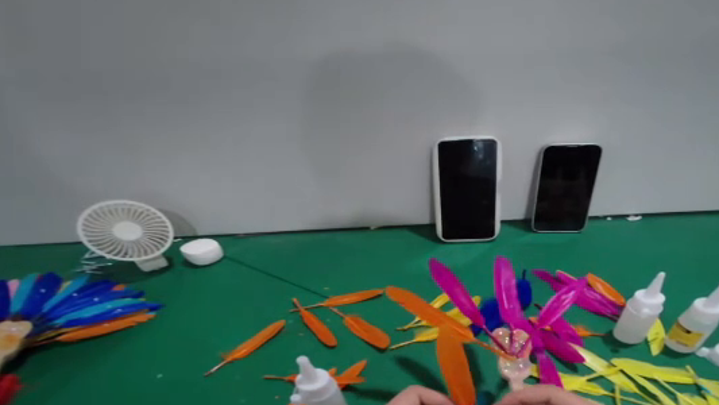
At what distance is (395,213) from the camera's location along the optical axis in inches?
23.88

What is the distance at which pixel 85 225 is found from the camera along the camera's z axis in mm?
552

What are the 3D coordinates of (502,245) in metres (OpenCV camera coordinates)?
(0.187, 0.069, 0.558)

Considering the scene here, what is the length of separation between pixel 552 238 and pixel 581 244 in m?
0.04

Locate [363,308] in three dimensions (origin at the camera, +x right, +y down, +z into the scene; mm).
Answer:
(2, 149, 461)

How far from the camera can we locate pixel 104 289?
1.743ft

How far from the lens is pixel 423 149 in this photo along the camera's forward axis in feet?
1.85

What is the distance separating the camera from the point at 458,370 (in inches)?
8.52

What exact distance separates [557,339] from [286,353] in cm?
26.3

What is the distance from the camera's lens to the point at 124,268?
2.054ft

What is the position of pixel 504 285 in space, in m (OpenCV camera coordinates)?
(0.109, 0.079, 0.310)

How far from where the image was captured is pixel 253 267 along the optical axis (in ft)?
1.92

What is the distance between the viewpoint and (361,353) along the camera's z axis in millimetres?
386

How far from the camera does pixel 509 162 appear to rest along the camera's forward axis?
0.57 meters

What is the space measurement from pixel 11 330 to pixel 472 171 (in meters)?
0.54
